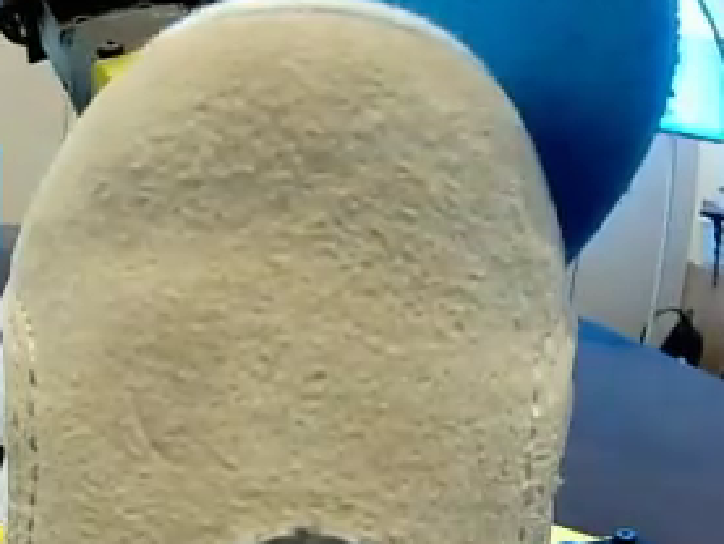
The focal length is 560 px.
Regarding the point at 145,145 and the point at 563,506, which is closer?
the point at 145,145

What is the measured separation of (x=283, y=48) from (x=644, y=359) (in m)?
0.430

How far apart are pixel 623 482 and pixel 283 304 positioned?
0.720 feet

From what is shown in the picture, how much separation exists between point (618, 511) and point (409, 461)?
0.610ft

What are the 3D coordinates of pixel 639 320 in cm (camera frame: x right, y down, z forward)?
(145.0, 23.1, 261.4)

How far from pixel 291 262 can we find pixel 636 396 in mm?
335

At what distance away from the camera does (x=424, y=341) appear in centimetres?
4.6

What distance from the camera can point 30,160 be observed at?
2139 millimetres

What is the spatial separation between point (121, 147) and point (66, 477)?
0.029 metres

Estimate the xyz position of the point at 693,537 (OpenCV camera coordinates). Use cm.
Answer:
(13.0, 9.6, 16.4)

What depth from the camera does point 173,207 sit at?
0.144ft

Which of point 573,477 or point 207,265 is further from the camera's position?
point 573,477

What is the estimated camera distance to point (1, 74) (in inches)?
80.59

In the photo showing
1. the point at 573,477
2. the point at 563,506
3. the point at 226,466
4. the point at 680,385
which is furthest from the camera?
the point at 680,385

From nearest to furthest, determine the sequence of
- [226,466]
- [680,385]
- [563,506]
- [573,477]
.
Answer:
[226,466] < [563,506] < [573,477] < [680,385]

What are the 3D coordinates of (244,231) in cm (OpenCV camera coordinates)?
(-1.0, -0.3, 4.4)

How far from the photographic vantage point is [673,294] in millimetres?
2655

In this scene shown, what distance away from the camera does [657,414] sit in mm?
286

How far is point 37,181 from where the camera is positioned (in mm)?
2160

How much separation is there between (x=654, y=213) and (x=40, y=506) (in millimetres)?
2898

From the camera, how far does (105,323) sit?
4.3 cm

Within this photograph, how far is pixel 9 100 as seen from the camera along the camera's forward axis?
2076 mm

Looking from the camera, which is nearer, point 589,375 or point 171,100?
point 171,100
